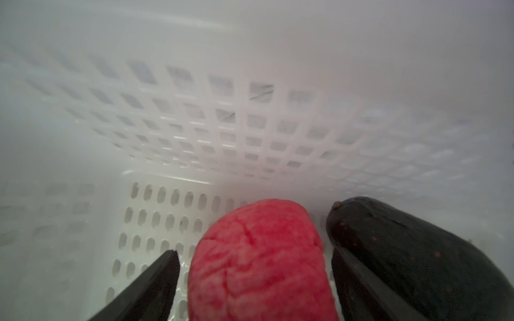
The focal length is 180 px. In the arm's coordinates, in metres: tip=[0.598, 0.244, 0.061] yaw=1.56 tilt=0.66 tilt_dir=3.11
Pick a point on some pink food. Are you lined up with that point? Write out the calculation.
Pink food: at (259, 258)
Going straight down, the gripper lands at: (252, 257)
Error right in the picture ≈ 0.002 m
Error up in the picture ≈ 0.011 m
Picture right, in the arm's axes = (cos(yaw), sin(yaw)) = (cos(1.56), sin(1.56)) = (0.011, 1.000)
Picture up, in the arm's axes = (-sin(yaw), cos(yaw)) = (-1.000, 0.011)
Move = error right × picture right + error up × picture up = 0.002 × (0.011, 1.000) + 0.011 × (-1.000, 0.011) = (-0.011, 0.002) m
Target = tip + move = (0.598, 0.244) + (-0.011, 0.002) = (0.587, 0.246) m
Distance to move = √((-0.011)² + 0.002²) = 0.011 m
Lined up (within 0.02 m)? 0.011 < 0.02, so yes
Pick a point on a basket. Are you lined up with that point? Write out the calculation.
Basket: at (194, 133)
Going straight down, the gripper lands at: (252, 257)
Error right in the picture ≈ -0.024 m
Error up in the picture ≈ 0.054 m
Picture right, in the arm's axes = (cos(yaw), sin(yaw)) = (cos(1.56), sin(1.56)) = (0.011, 1.000)
Picture up, in the arm's axes = (-sin(yaw), cos(yaw)) = (-1.000, 0.011)
Move = error right × picture right + error up × picture up = -0.024 × (0.011, 1.000) + 0.054 × (-1.000, 0.011) = (-0.054, -0.023) m
Target = tip + move = (0.598, 0.244) + (-0.054, -0.023) = (0.544, 0.221) m
Distance to move = √((-0.054)² + (-0.023)²) = 0.059 m
Lined up (within 0.02 m)? 0.059 ≥ 0.02, so no
